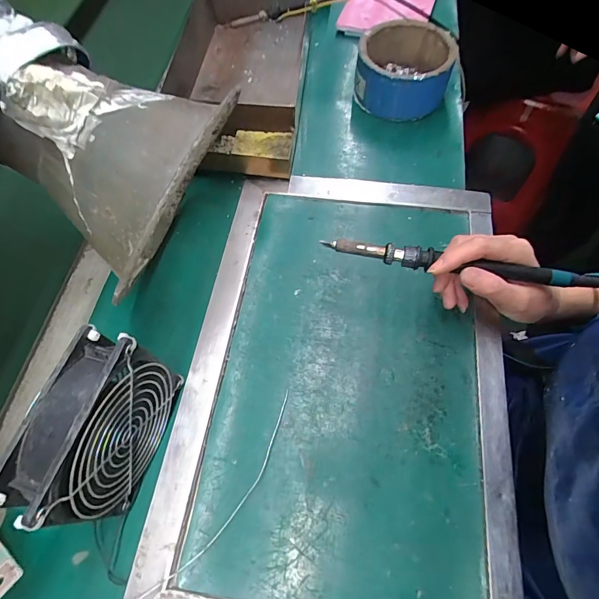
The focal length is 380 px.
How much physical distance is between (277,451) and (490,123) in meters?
1.007

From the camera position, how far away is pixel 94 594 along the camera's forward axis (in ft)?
0.944

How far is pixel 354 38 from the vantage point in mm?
606

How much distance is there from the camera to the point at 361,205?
45.6 cm

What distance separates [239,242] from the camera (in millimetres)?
435

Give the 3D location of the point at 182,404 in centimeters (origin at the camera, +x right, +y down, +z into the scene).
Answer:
(-11.0, 9.9, 35.4)

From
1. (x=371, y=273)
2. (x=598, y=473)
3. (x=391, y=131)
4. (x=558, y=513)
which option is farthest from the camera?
(x=391, y=131)

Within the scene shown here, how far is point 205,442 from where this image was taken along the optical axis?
338mm

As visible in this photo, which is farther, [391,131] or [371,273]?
[391,131]

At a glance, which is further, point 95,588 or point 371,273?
point 371,273

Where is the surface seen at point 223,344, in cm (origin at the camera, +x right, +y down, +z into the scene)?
(-7.7, 4.5, 38.0)

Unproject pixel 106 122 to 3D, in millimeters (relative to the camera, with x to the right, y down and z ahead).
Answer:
(-137, -125, 267)

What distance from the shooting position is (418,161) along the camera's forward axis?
46.9 cm

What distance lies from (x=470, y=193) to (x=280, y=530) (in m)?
0.404

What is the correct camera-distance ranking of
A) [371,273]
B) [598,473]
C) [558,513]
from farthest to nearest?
1. [371,273]
2. [558,513]
3. [598,473]

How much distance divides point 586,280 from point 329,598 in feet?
1.064

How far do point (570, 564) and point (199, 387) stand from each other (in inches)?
12.04

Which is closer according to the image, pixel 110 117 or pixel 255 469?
pixel 110 117

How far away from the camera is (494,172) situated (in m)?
1.358

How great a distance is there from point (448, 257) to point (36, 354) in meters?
0.412

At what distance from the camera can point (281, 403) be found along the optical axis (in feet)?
1.165

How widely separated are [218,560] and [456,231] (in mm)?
399

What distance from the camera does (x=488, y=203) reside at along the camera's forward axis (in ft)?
1.447
